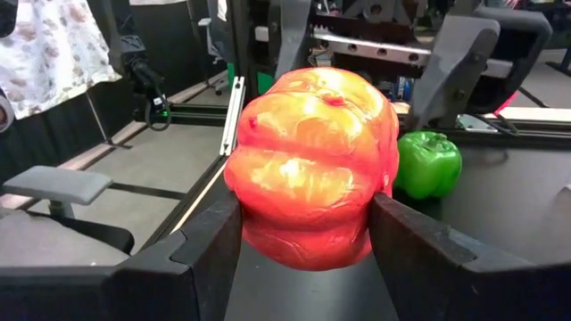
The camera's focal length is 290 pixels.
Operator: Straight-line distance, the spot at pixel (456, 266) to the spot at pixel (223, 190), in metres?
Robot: 0.378 m
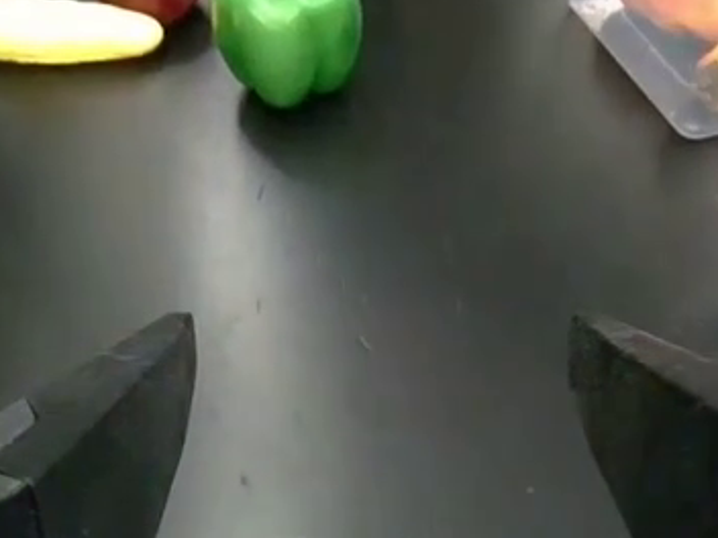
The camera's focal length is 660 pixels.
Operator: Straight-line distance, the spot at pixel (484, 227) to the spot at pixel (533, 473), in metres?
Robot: 0.122 m
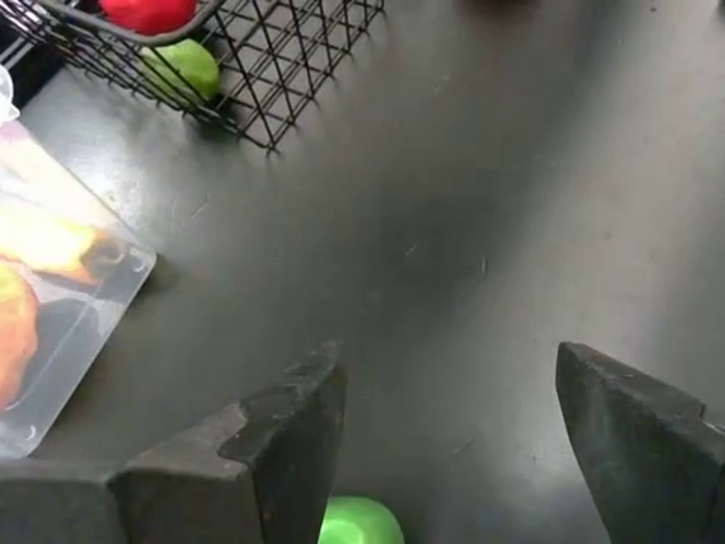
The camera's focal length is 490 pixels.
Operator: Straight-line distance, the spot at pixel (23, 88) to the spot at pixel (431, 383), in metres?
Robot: 0.420 m
